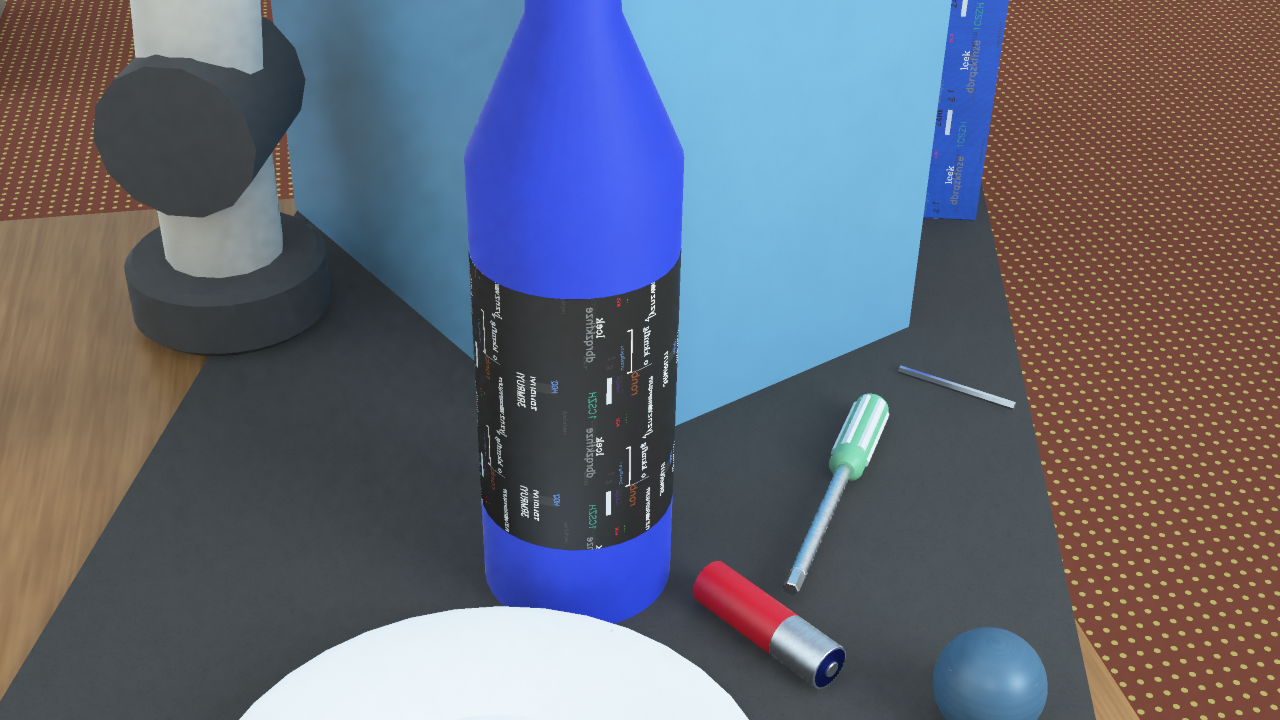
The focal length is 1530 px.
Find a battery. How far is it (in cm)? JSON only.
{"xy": [769, 624], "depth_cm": 58.0}
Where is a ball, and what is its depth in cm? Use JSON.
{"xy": [989, 677], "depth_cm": 53.1}
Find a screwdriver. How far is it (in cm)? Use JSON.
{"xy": [844, 470], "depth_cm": 66.9}
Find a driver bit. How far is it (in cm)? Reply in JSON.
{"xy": [957, 387], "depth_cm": 74.1}
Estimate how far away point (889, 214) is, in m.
0.741
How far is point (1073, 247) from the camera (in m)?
2.547
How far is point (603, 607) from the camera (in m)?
0.596
